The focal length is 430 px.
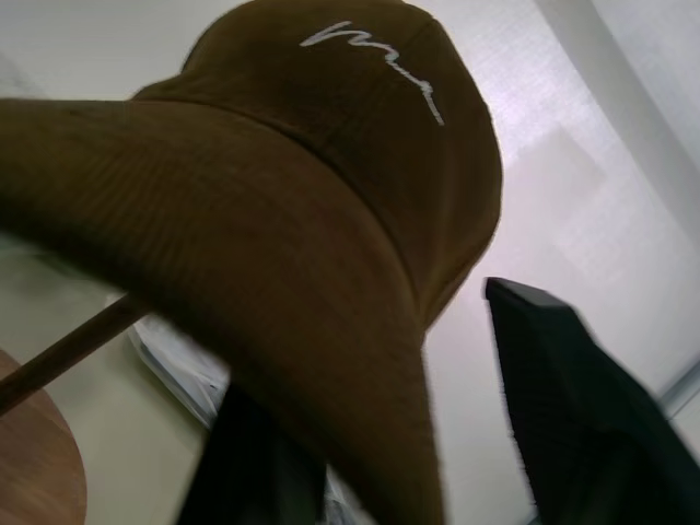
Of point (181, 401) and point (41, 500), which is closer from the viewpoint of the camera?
point (41, 500)

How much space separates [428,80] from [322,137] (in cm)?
3.8

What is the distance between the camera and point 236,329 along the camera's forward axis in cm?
6.6

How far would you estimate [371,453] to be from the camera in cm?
6.4

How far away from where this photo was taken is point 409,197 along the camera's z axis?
10.7 centimetres

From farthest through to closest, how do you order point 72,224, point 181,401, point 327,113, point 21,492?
point 181,401, point 21,492, point 327,113, point 72,224

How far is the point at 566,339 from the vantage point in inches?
2.79

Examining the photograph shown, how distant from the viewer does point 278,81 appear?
0.349 feet

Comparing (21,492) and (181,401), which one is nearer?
(21,492)

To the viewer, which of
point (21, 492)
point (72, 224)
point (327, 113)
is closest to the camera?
point (72, 224)

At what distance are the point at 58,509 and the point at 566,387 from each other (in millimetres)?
244

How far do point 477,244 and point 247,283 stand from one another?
0.095m

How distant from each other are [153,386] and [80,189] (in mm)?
378

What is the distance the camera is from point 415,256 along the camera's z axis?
0.351 feet

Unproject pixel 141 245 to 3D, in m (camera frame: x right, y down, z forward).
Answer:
(-0.031, -0.003, 0.066)

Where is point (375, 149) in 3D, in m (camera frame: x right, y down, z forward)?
(0.007, -0.027, 0.102)

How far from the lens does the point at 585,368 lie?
0.066 m

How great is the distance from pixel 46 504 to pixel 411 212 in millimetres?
224

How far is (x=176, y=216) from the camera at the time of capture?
70 mm

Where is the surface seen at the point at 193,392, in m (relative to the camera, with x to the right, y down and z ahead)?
(-0.142, 0.122, 0.400)

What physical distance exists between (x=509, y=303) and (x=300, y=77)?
73 mm

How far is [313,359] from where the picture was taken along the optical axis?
0.067 metres

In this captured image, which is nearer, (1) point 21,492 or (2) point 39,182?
(2) point 39,182
